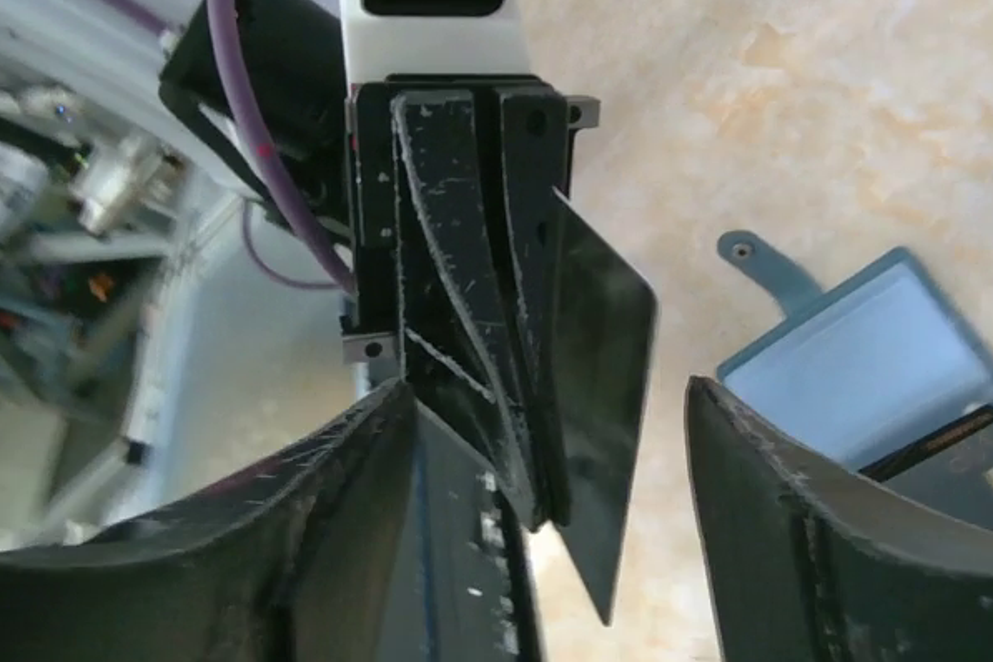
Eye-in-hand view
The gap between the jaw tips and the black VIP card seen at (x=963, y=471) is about 18.3 centimeters.
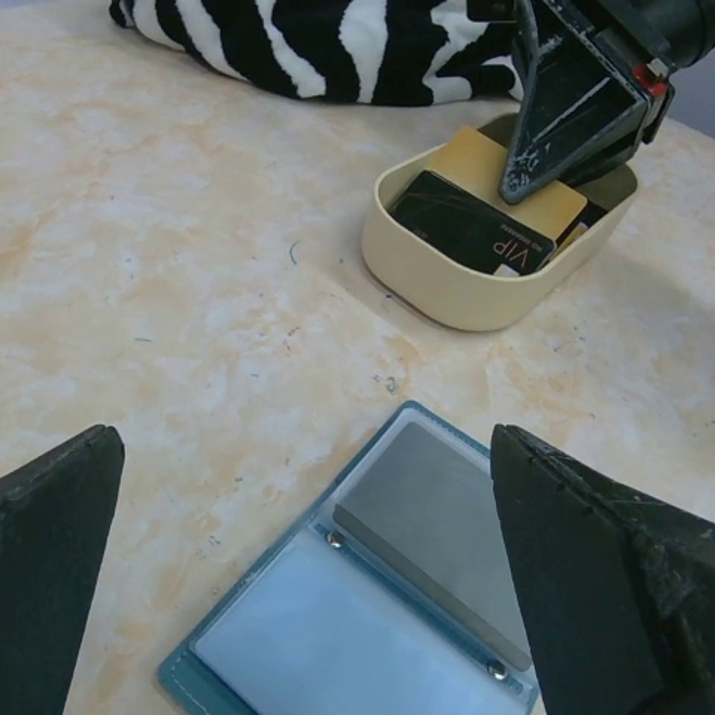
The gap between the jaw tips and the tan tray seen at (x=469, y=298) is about 19.3 centimeters.
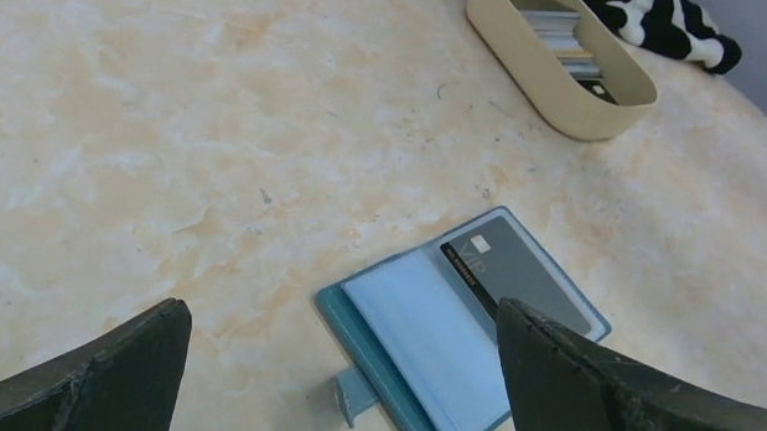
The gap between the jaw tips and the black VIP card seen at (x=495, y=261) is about 18.7 centimeters.
